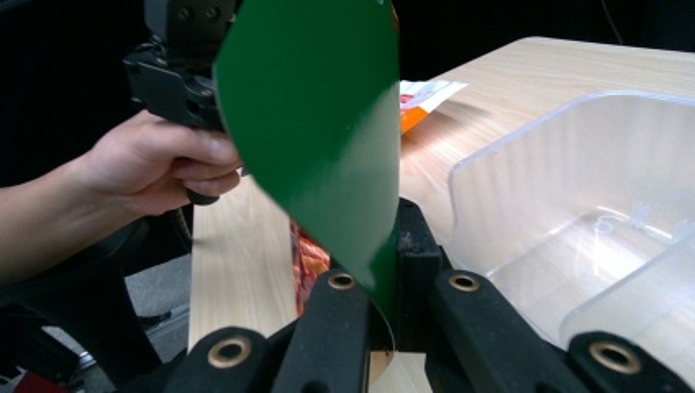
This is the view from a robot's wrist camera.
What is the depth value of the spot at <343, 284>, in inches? Roughly 2.9 inches.
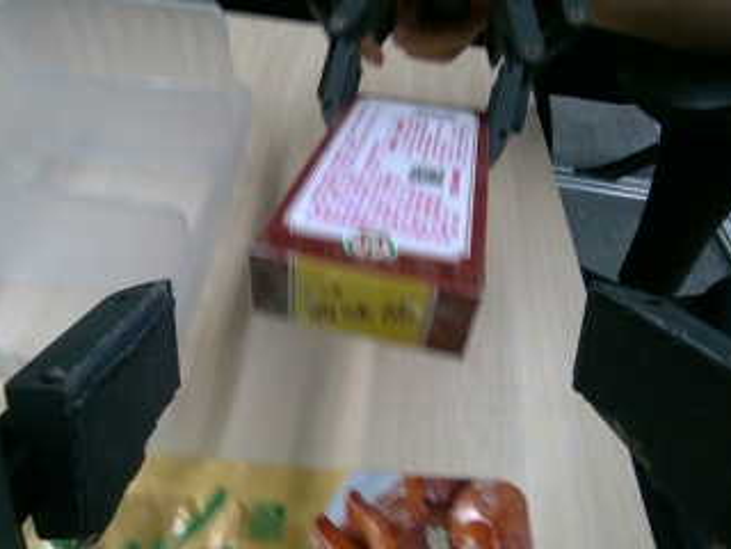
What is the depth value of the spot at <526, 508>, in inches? Roughly 7.9 inches.
